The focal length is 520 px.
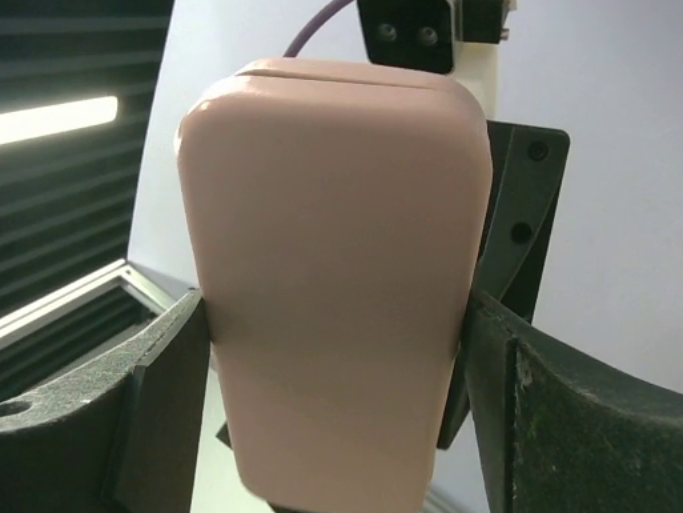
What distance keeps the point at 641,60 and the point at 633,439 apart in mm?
541

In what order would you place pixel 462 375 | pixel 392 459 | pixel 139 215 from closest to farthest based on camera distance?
1. pixel 392 459
2. pixel 462 375
3. pixel 139 215

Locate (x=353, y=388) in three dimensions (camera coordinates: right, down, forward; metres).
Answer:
(0.003, 0.036, 0.144)

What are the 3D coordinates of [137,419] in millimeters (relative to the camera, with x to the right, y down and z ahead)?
(-36, 29, 93)

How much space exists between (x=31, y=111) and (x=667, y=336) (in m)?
2.11

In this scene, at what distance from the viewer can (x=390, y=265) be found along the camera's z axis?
0.12 m

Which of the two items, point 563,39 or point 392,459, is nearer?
point 392,459

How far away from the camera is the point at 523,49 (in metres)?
0.54

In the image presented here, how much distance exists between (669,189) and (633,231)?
0.184 feet

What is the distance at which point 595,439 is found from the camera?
0.07m

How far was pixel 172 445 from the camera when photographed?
11.1 centimetres

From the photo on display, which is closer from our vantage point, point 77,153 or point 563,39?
point 563,39

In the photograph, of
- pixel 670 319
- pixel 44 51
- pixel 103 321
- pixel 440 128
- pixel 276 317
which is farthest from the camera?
pixel 103 321

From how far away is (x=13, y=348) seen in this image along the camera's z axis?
264.9 cm

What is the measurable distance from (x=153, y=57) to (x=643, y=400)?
2.54 m

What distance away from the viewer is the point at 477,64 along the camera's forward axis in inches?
9.01

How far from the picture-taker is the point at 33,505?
0.214 feet

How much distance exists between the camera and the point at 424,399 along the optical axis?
142 millimetres

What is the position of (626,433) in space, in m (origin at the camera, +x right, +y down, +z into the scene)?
(0.034, 0.021, 0.062)

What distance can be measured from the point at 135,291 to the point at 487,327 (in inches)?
39.15

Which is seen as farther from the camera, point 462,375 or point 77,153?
point 77,153

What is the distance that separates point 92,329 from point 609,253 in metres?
3.05

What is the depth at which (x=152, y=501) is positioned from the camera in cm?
10.0
